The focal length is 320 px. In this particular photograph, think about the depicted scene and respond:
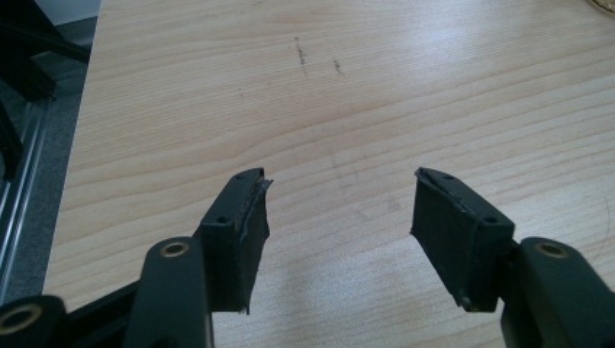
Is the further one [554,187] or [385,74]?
[385,74]

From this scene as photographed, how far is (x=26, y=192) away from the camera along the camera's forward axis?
0.938 m

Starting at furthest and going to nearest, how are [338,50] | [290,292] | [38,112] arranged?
1. [38,112]
2. [338,50]
3. [290,292]

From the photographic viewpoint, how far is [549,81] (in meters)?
0.180

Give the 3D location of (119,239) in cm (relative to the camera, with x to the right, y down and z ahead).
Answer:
(-9.3, 3.3, 15.5)

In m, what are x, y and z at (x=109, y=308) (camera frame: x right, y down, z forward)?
(-0.040, 0.027, 0.063)

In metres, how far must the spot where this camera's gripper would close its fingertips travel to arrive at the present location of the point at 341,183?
0.046

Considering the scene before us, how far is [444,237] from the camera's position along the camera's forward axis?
85mm

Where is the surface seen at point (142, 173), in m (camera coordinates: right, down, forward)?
(-0.092, -0.001, 0.174)

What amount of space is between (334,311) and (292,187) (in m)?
0.062

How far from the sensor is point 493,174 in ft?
0.502

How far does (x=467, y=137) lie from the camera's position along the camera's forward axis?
166mm

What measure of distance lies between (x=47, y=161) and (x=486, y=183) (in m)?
1.243

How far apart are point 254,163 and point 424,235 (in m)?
0.101

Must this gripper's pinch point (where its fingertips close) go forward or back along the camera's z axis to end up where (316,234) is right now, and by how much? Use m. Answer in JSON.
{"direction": "forward", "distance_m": 0.033}

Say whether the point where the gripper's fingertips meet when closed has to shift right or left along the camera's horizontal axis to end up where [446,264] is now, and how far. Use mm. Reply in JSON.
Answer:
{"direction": "right", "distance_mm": 28}

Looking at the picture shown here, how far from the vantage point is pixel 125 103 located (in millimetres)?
205

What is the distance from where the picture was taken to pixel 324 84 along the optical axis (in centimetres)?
19.6

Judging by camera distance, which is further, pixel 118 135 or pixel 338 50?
pixel 338 50

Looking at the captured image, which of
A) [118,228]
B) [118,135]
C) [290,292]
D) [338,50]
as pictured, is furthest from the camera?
[338,50]

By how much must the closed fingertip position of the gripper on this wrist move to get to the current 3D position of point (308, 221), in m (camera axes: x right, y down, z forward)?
(-0.009, 0.015, 0.037)

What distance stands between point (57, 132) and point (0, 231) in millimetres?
349

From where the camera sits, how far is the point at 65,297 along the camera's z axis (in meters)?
0.142

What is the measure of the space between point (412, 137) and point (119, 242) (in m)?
0.159

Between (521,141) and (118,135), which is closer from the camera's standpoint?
(521,141)

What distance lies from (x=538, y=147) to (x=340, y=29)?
14.4 cm

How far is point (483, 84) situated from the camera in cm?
18.3
